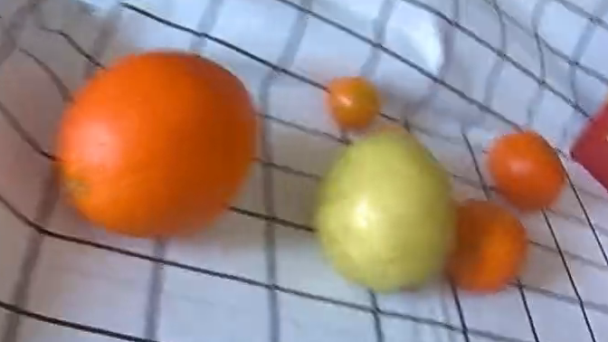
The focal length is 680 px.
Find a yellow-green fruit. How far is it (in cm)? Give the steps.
Pixel: (385, 199)
Edges: (372, 135), (396, 289)
Size in the image = √((396 − 372)² + (289 − 135)²) = 156 px
True size ≈ 6.3 cm
Depth = focal length × true size ÷ size in the image = 680 × 6.3 ÷ 156 = 27.5 cm
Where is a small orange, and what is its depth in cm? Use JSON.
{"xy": [490, 243], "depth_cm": 29.3}
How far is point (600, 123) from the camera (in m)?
0.438
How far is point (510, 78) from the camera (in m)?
0.414
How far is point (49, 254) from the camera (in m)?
0.250
